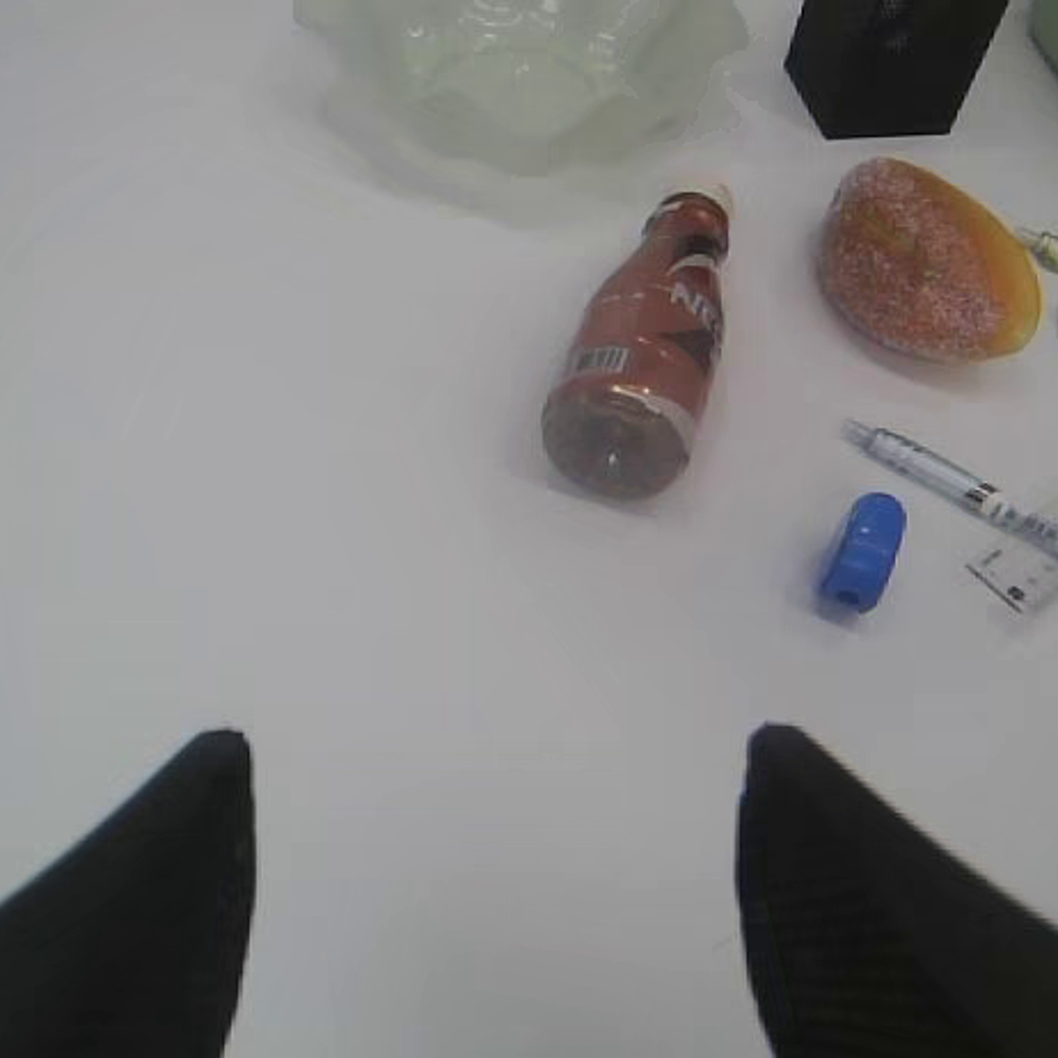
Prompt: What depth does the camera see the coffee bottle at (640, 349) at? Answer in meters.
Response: About 0.409 meters.

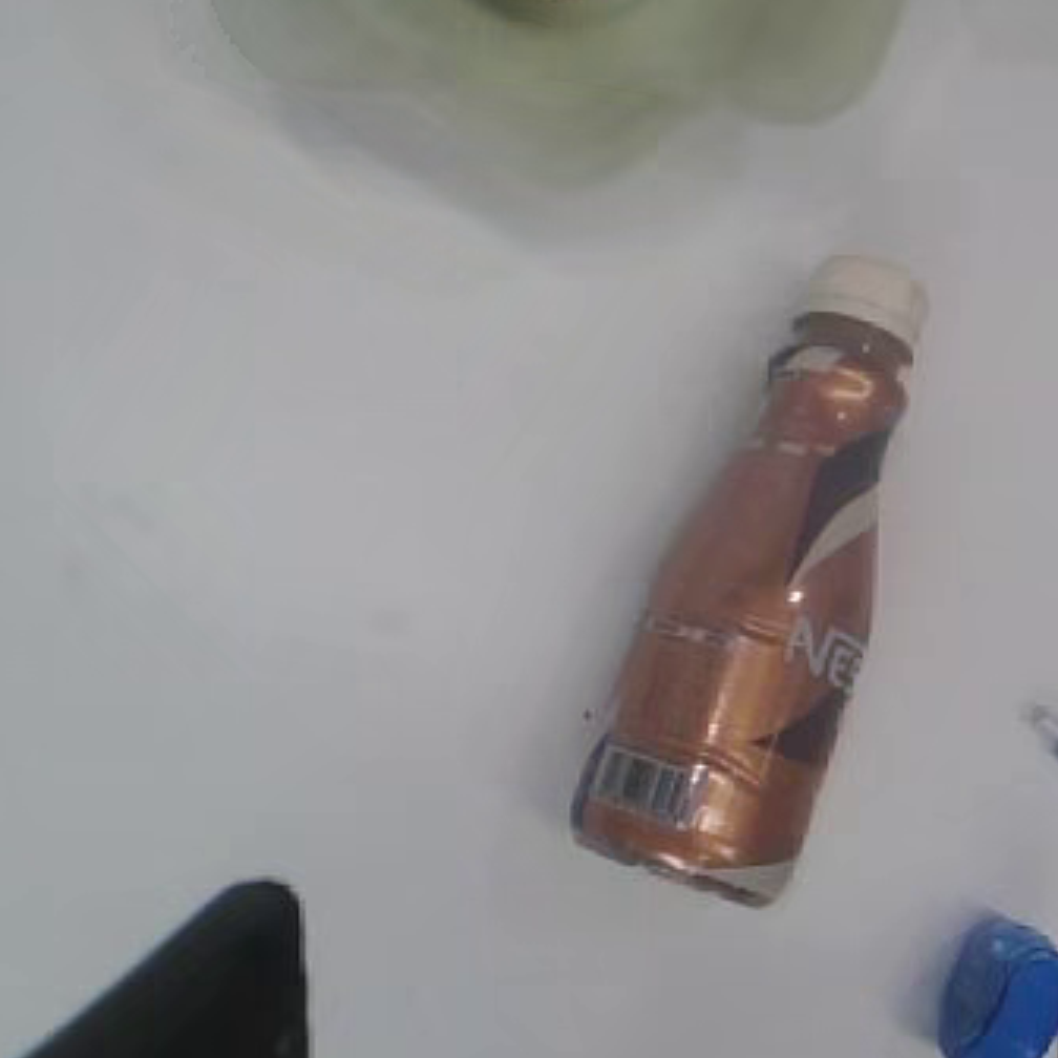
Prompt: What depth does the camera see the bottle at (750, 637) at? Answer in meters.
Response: About 0.365 meters.

